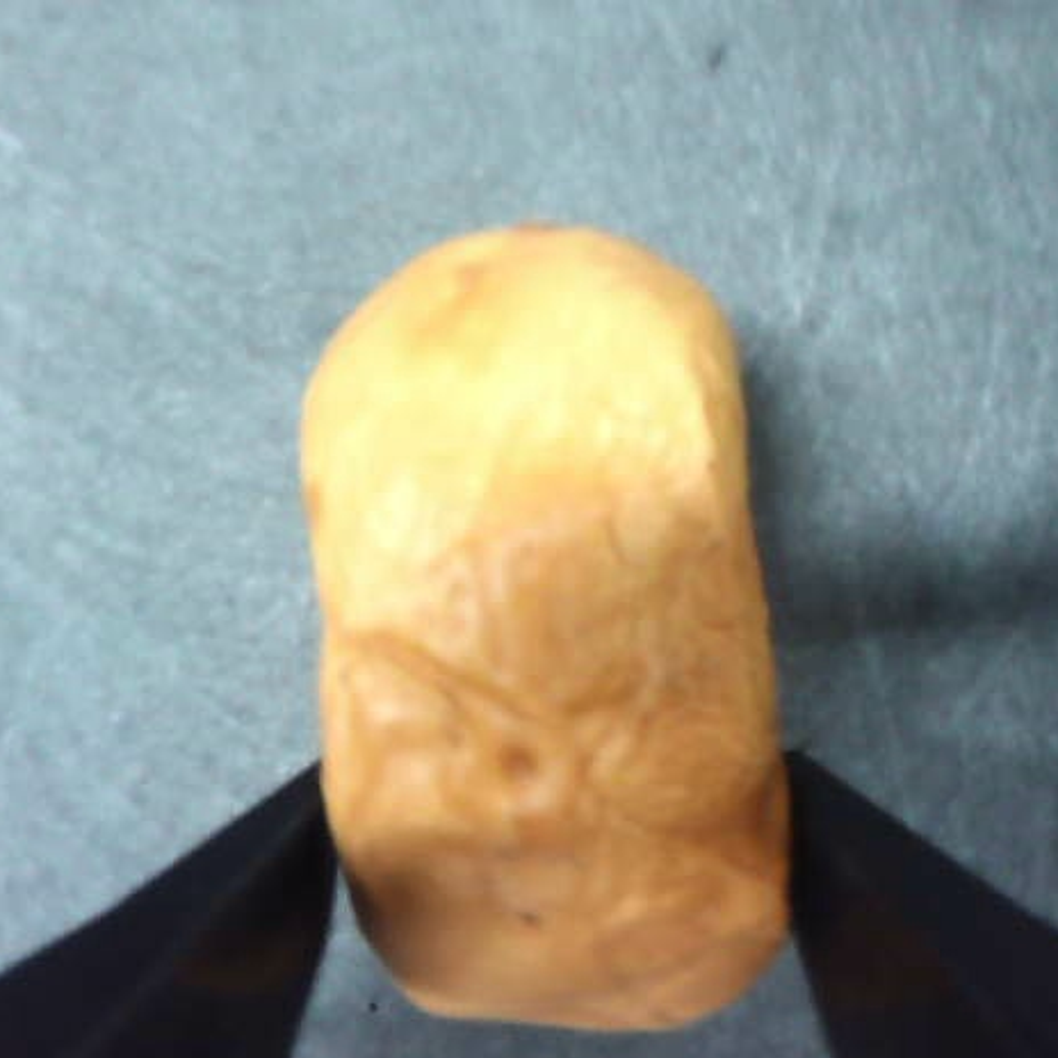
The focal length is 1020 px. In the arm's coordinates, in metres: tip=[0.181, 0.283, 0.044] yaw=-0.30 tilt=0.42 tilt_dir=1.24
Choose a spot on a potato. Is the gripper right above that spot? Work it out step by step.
Potato: pixel (539, 619)
Spot straight below the gripper: (564, 790)
Offset right in the image ≈ -0.004 m
Offset up in the image ≈ 0.021 m
Image right, in the arm's axes = (cos(yaw), sin(yaw)) = (cos(-0.30), sin(-0.30)) = (0.955, -0.296)
Image up, in the arm's axes = (-sin(yaw), cos(yaw)) = (0.296, 0.955)
Move = offset right × image right + offset up × image up = -0.004 × (0.955, -0.296) + 0.021 × (0.296, 0.955) = (0.002, 0.021) m
Target = tip + move = (0.181, 0.283) + (0.002, 0.021) = (0.183, 0.304) m
Length of the move = √(0.002² + 0.021²) = 0.021 m
Lined up (within 0.02 m)? 0.021 ≥ 0.02, so no
